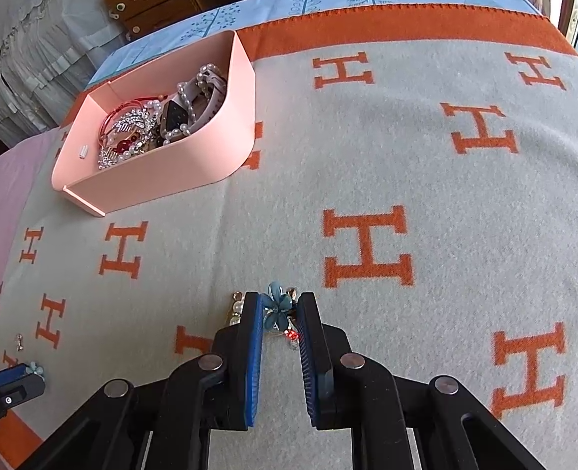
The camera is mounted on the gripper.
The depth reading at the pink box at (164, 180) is 19.4 cm.
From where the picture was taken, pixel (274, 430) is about 13.1 cm away.
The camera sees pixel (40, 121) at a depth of 122.9 cm.
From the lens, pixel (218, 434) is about 13.6 cm away.
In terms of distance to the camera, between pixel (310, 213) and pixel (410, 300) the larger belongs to pixel (310, 213).
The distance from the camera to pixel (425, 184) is 16.0 cm.
